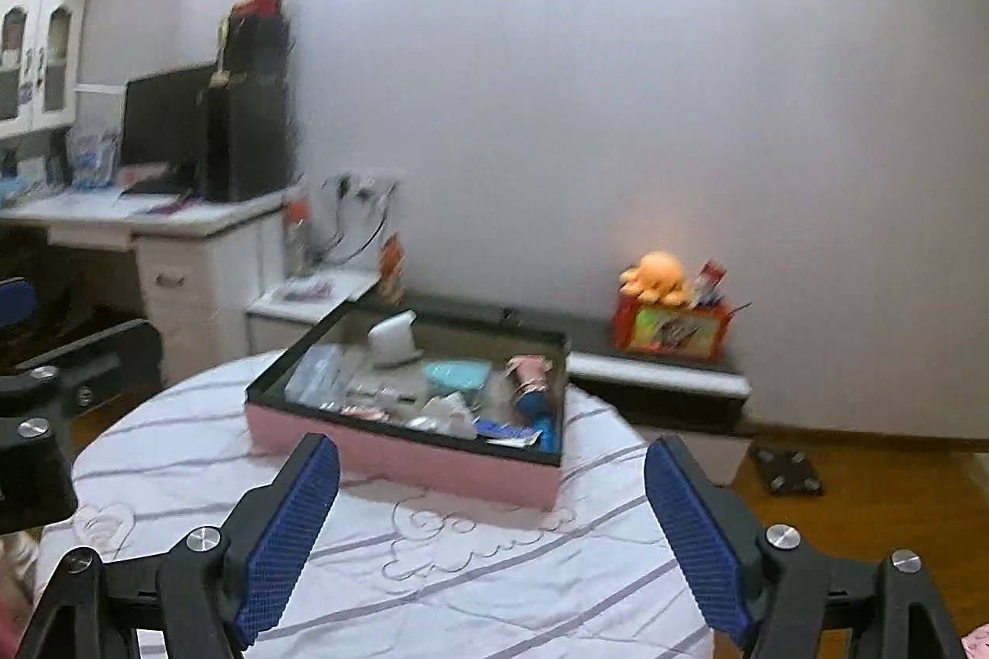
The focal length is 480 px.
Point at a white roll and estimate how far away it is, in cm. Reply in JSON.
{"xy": [391, 338], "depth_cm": 53.9}
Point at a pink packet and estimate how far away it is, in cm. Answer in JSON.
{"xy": [528, 369], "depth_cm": 49.4}
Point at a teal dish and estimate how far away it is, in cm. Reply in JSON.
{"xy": [454, 372], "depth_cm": 49.6}
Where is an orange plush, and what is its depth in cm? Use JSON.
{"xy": [658, 274], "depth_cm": 128.6}
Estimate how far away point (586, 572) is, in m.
0.310
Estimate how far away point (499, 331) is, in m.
0.576
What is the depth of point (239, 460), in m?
0.377
